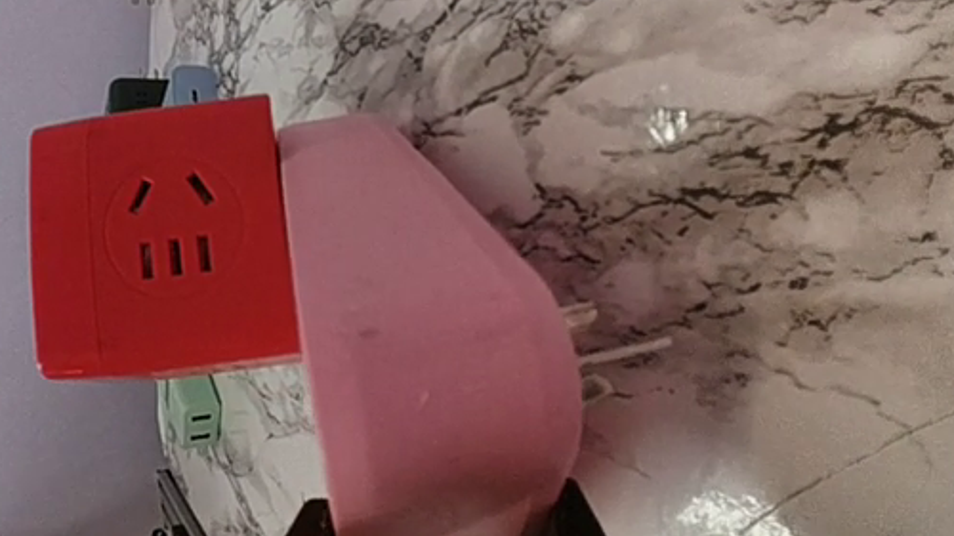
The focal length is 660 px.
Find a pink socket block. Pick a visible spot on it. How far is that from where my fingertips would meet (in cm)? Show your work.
Where the fingertips would meet: pixel (421, 524), depth ~ 9.4 cm
Pink socket block: pixel (439, 359), depth ~ 7.3 cm
Ahead = object depth - fingertip depth = 7.3 - 9.4 = -2.1 cm
Right of the fingertips ~ 0.2 cm
Down from the fingertips ~ -3.3 cm
Total distance = sqrt(ahead**2 + right**2 + down**2) = sqrt((-2.1)**2 + 0.2**2 + (-3.3)**2) = 3.9 cm
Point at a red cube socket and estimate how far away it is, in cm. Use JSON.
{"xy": [159, 245], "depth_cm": 13.1}
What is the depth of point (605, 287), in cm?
12.2
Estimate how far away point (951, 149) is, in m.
0.066
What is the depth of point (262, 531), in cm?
32.2
